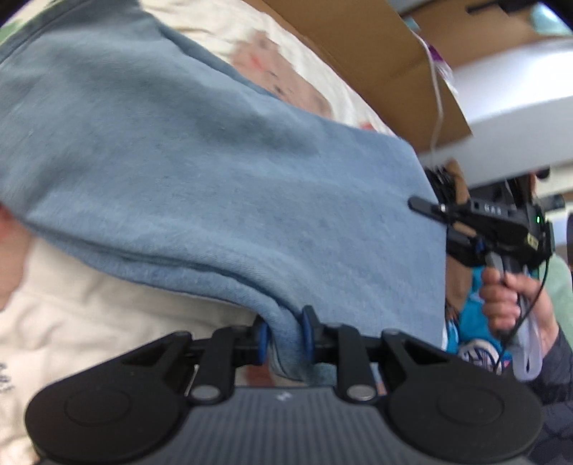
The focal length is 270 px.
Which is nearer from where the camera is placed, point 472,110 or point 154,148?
point 154,148

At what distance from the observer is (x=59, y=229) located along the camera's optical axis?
0.377 ft

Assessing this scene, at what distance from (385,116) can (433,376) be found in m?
0.74

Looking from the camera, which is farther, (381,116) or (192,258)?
(381,116)

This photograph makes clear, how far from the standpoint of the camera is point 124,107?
5.53 inches

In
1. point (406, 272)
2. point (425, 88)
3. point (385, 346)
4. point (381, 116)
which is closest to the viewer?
point (385, 346)

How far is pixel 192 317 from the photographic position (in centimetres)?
21.3

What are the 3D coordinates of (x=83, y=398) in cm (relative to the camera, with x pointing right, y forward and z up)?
(-5.2, 4.7, -3.7)

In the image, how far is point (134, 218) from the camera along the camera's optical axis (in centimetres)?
13.2

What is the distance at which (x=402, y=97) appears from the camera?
55.5 centimetres

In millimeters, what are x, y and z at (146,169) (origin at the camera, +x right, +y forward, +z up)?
(-88, 149, 55)

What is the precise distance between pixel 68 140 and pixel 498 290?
428mm

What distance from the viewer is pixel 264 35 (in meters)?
0.37

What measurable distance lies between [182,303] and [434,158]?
0.81 m

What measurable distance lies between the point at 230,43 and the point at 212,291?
1.275ft

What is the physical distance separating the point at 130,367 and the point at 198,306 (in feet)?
0.51

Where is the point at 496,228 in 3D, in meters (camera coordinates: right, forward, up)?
(0.240, 0.229, 0.029)

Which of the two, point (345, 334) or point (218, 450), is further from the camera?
point (345, 334)

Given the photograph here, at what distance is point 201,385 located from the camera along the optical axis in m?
0.06

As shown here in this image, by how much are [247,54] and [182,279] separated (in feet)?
1.25

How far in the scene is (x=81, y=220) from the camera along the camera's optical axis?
119 mm

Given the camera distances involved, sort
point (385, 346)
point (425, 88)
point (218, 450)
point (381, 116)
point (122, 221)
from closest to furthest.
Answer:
point (218, 450)
point (385, 346)
point (122, 221)
point (425, 88)
point (381, 116)

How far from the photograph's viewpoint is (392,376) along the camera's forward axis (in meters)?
0.08
